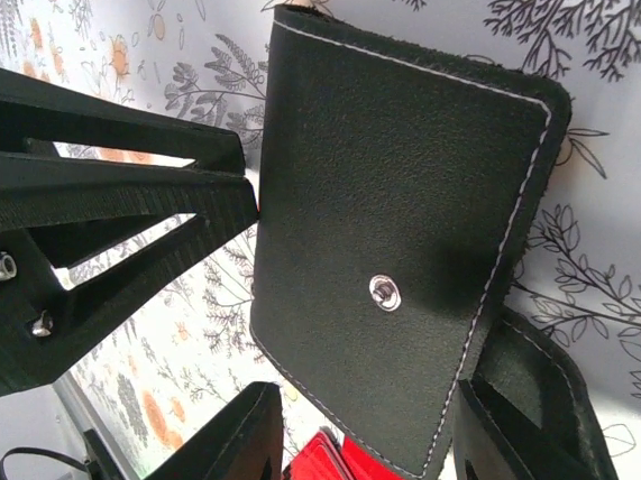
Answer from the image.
**Estimate how far from the lens the spot at pixel 64,320 is. Measure in inches.**
around 5.5 inches

**Estimate how far from the lens the spot at pixel 337,344 is. Measure in inches.**
around 5.0 inches

**Estimate how far from the lens the spot at pixel 244,98 is. Measure in inches.**
around 6.2 inches

